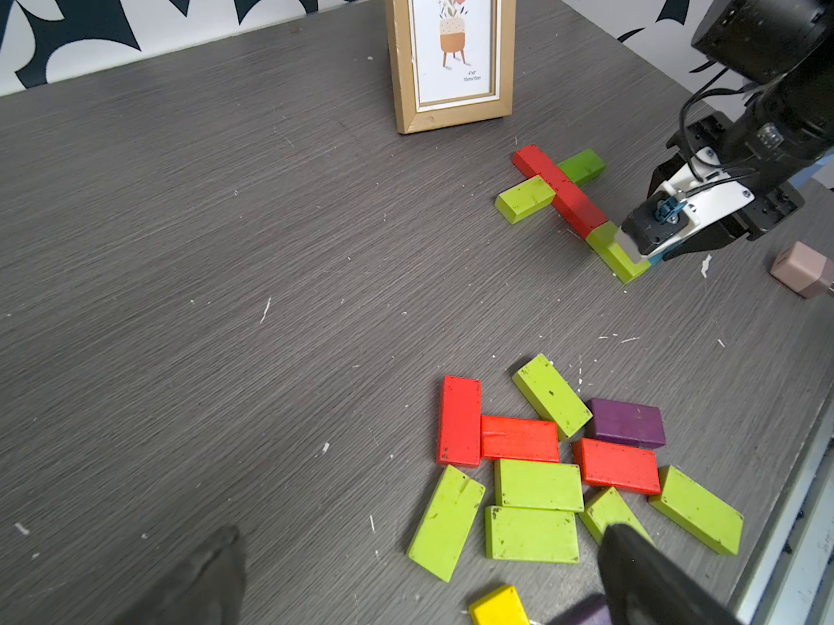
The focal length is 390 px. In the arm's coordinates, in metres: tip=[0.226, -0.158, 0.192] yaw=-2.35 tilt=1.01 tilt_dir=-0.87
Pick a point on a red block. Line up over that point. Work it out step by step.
Red block: at (459, 423)
Spot straight below the gripper: (379, 565)
Offset right in the image ≈ 0.054 m
Offset up in the image ≈ 0.084 m
Image right, in the arm's axes = (cos(yaw), sin(yaw)) = (cos(-2.35), sin(-2.35)) = (-0.703, -0.711)
Image up, in the arm's axes = (-sin(yaw), cos(yaw)) = (0.711, -0.703)
Move = offset right × image right + offset up × image up = 0.054 × (-0.703, -0.711) + 0.084 × (0.711, -0.703) = (0.022, -0.097) m
Target = tip + move = (0.226, -0.158) + (0.022, -0.097) = (0.248, -0.255) m
Length of the move = √(0.022² + (-0.097)²) = 0.099 m
Lined up before the move (within 0.02 m)? 0.099 ≥ 0.02, so no
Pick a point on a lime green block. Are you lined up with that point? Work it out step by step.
Lime green block: at (688, 504)
Spot straight below the gripper: (379, 565)
Offset right in the image ≈ 0.219 m
Offset up in the image ≈ 0.036 m
Image right, in the arm's axes = (cos(yaw), sin(yaw)) = (cos(-2.35), sin(-2.35)) = (-0.703, -0.711)
Image up, in the arm's axes = (-sin(yaw), cos(yaw)) = (0.711, -0.703)
Move = offset right × image right + offset up × image up = 0.219 × (-0.703, -0.711) + 0.036 × (0.711, -0.703) = (-0.128, -0.181) m
Target = tip + move = (0.226, -0.158) + (-0.128, -0.181) = (0.098, -0.339) m
Length of the move = √((-0.128)² + (-0.181)²) = 0.222 m
Lined up (within 0.02 m)? 0.222 ≥ 0.02, so no
